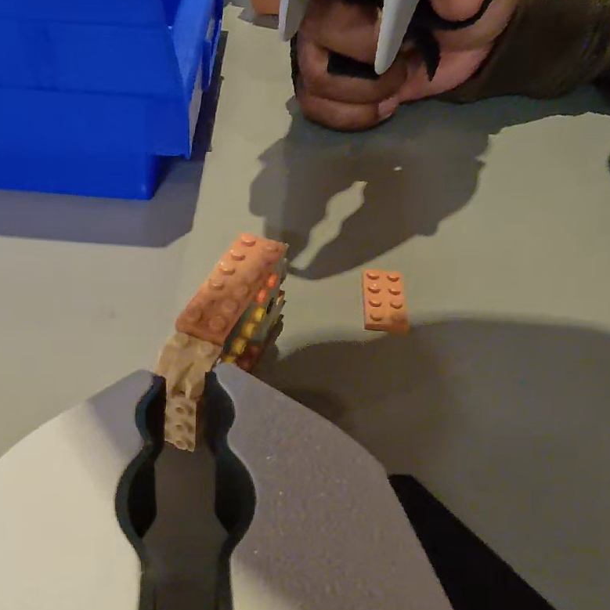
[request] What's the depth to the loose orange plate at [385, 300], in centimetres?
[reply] ~26.2 cm.
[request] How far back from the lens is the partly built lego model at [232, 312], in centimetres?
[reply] ~18.8 cm.
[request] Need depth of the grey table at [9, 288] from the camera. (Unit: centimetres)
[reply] ~24.1 cm.
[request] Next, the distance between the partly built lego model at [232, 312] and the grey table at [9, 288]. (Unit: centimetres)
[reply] ~11.1 cm.
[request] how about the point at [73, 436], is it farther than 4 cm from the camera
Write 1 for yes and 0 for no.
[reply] 1
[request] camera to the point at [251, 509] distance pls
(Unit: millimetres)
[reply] ~87 mm.
